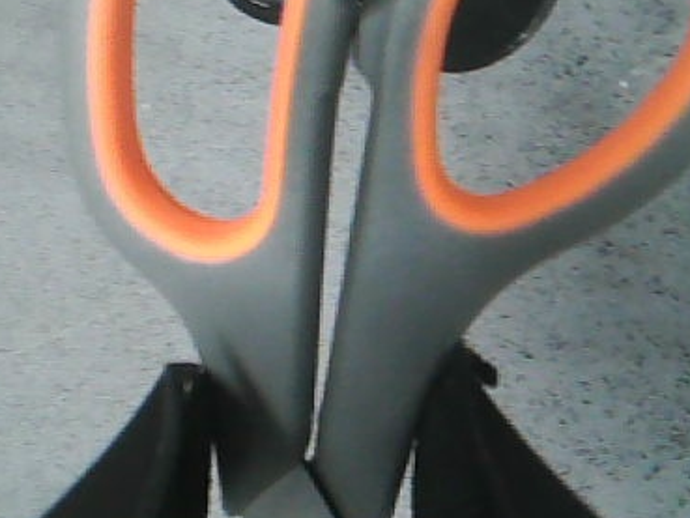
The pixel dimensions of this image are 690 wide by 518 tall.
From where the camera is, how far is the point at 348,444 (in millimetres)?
126

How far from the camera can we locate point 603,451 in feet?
1.00

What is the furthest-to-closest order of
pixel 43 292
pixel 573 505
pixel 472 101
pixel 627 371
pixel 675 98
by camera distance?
1. pixel 43 292
2. pixel 472 101
3. pixel 627 371
4. pixel 675 98
5. pixel 573 505

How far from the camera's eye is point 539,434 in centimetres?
31.9

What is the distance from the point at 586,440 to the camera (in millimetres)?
309

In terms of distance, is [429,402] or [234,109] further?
[234,109]

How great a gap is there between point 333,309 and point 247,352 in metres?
0.21

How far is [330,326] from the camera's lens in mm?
335

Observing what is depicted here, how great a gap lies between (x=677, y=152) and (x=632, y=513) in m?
0.22

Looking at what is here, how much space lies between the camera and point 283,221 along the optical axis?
11.4 cm

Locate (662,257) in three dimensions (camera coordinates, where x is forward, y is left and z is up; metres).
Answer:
(0.295, -0.100, 0.001)

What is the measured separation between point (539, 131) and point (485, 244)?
21.8cm

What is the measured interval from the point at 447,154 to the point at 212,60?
0.14 meters

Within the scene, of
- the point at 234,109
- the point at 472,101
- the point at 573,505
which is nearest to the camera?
the point at 573,505

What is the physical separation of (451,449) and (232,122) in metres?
0.33

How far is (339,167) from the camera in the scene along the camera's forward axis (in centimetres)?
36.4

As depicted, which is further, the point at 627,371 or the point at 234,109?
the point at 234,109

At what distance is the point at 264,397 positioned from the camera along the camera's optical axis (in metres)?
0.12

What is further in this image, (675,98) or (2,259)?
(2,259)

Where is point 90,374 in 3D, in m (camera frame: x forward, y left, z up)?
(0.465, 0.127, -0.057)

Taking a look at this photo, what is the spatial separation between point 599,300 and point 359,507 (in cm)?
19.5

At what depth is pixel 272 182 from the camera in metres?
0.11

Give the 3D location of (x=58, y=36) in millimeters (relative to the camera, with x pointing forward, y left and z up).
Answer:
(499, 159, 123)
